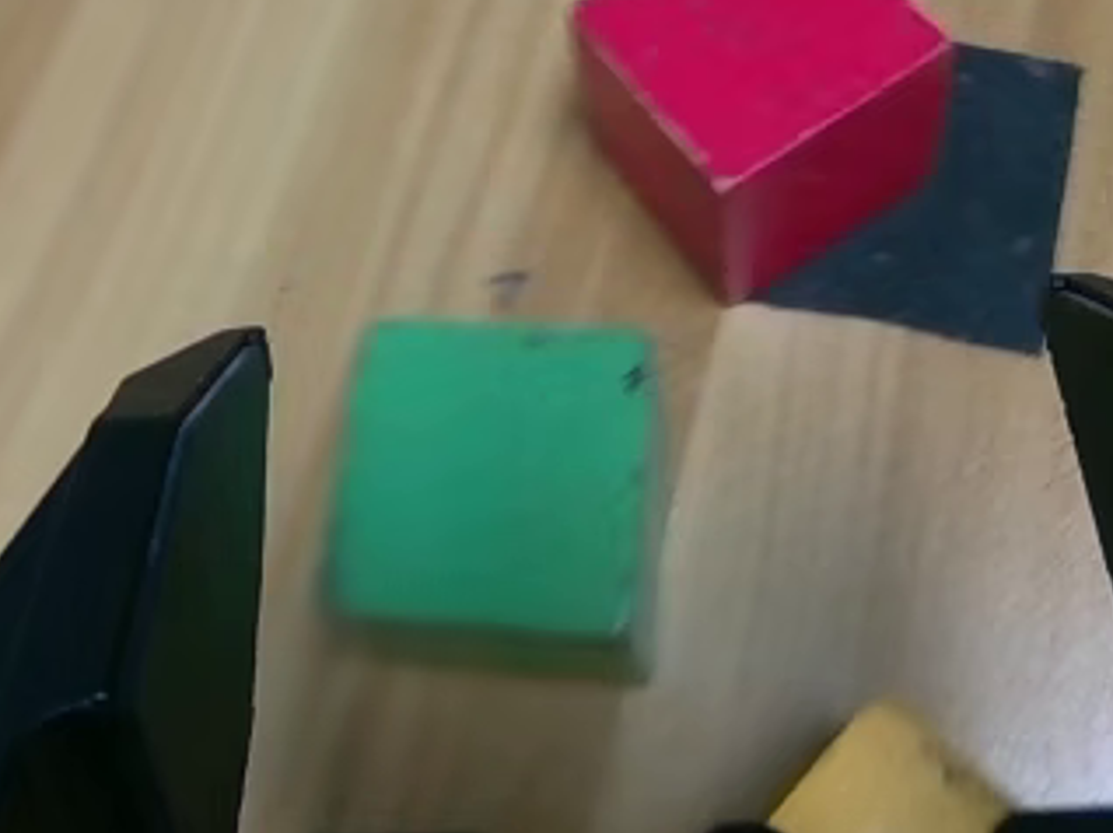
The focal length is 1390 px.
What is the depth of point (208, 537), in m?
0.098
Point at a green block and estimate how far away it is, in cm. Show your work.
Location: (491, 484)
Edge pixels: (484, 661), (507, 319)
Size in the image = sqrt((507 - 484)^2 + (661 - 319)^2) = 343 px
Real size: about 4.6 cm
Distance = focal length * real size / size in the image = 1390 * 4.6 / 343 = 18.6 cm
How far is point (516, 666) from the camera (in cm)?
19.3
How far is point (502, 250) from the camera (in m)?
0.229
